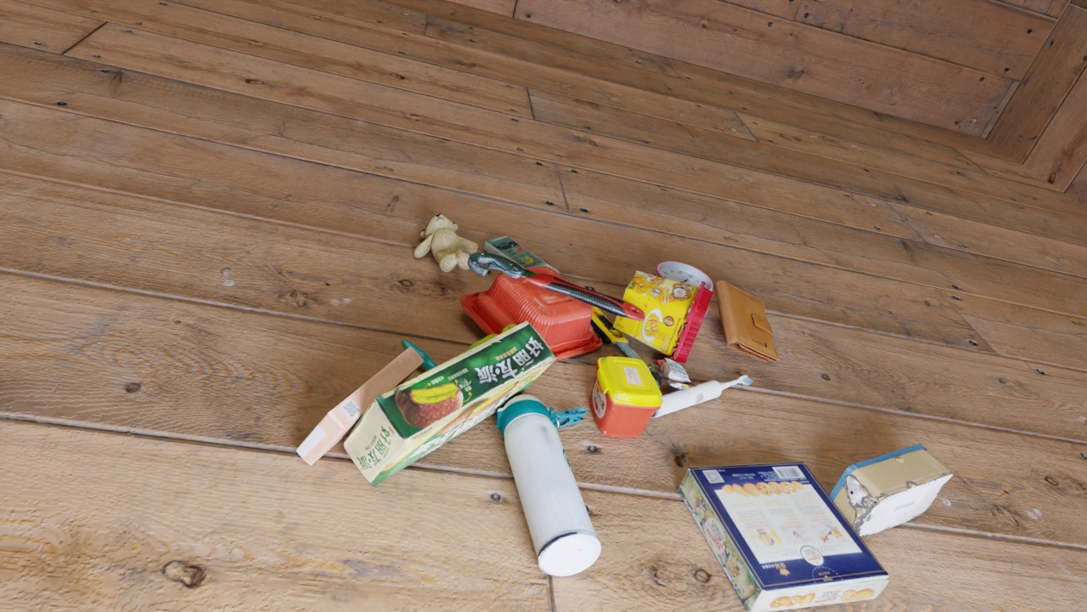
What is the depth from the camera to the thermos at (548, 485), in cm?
87.7
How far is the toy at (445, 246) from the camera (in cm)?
124.5
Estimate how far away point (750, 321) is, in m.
1.275
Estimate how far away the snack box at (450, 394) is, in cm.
88.7
